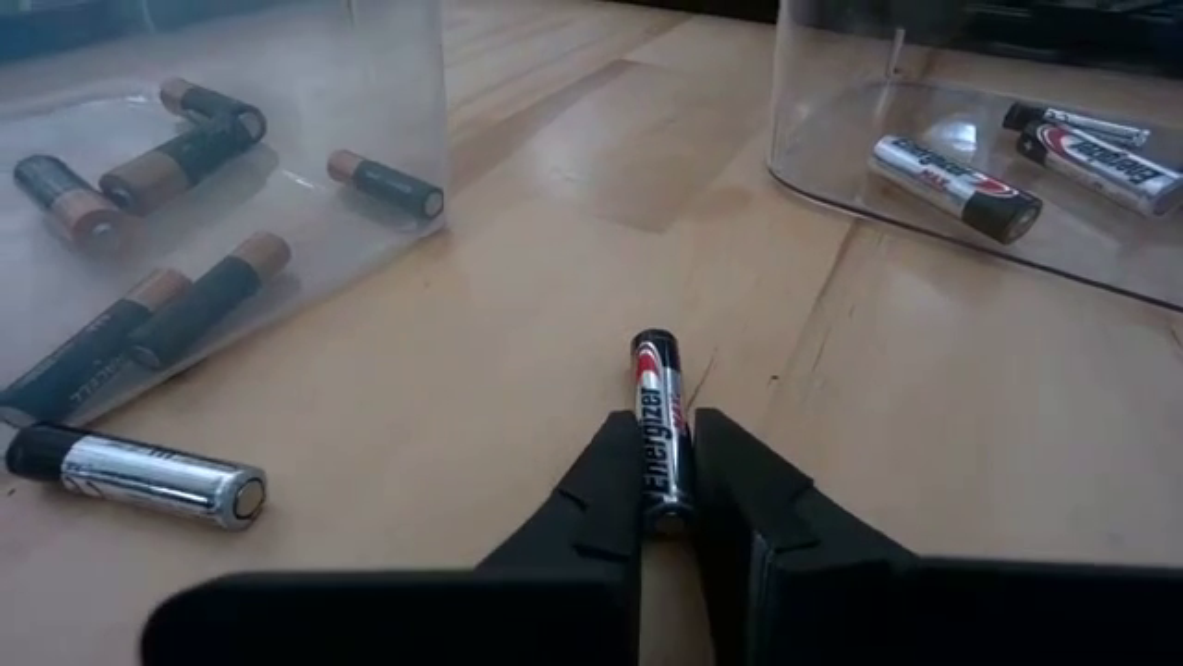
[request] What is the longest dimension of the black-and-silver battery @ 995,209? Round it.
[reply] 5 cm
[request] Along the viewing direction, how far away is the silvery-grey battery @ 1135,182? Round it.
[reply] 18 cm
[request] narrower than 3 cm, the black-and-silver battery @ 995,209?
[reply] yes
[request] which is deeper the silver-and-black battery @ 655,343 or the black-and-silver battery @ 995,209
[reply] the black-and-silver battery
